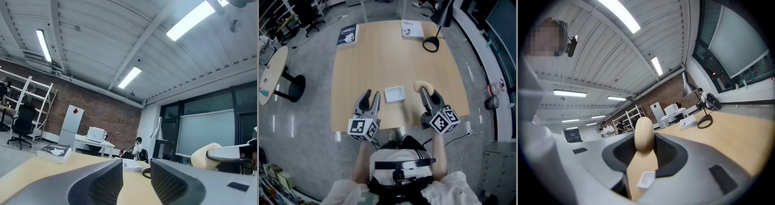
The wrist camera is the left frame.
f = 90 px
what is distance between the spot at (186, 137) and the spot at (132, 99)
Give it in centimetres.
304.1 centimetres.
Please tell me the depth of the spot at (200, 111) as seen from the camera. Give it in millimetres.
2283 millimetres.
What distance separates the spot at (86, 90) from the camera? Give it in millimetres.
3789 millimetres.
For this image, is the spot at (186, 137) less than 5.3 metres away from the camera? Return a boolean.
True
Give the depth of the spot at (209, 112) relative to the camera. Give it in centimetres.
190.9 centimetres.
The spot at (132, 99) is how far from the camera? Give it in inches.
182.5 inches.
